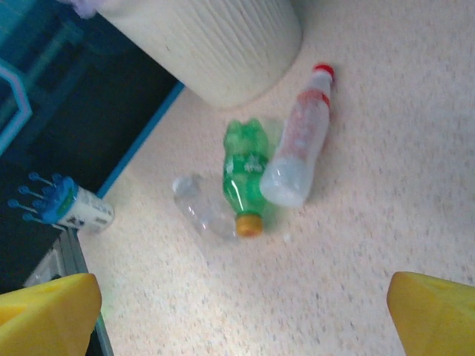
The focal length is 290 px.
<question>Is the green bottle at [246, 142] positioned less than 5 inches from the arm's fingertips?</question>
<answer>No.</answer>
<question>Check the distance from my fingertips to the orange cap at [249, 226].</question>
<answer>Around 9 inches.</answer>
